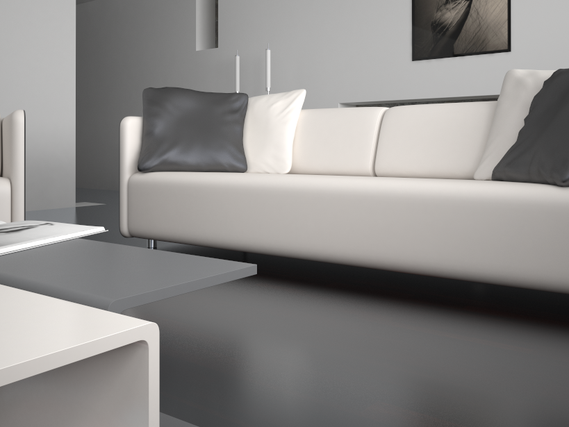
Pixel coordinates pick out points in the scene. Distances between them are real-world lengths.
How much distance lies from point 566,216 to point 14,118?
2046mm

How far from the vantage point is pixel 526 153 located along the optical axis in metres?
2.18

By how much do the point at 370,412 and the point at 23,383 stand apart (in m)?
0.66

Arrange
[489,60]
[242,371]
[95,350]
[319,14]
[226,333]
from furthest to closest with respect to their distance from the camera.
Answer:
[319,14]
[489,60]
[226,333]
[242,371]
[95,350]

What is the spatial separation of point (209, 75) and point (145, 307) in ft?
14.3

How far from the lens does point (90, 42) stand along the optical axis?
714 centimetres

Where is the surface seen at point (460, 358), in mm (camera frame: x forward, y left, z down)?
(1520, -419, 343)

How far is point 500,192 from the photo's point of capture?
198 centimetres

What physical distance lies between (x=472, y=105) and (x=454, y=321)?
1.19m

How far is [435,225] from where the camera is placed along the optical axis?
2106 mm

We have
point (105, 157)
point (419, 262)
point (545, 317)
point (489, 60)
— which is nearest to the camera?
point (545, 317)

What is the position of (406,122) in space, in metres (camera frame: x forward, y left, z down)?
(2.79, -0.56, -0.42)

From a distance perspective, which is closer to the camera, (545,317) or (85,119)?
(545,317)

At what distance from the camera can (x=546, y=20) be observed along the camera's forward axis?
13.3 ft

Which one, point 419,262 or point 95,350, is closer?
point 95,350

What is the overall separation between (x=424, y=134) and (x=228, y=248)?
101 centimetres

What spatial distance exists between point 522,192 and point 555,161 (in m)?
0.16

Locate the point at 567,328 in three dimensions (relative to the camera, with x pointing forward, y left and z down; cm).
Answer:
(177, -79, 32)

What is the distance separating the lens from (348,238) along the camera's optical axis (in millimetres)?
2306

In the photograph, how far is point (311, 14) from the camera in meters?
5.18

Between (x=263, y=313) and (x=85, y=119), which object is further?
(x=85, y=119)

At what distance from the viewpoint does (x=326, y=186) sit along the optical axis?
7.71 ft

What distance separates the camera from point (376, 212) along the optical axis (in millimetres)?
2227
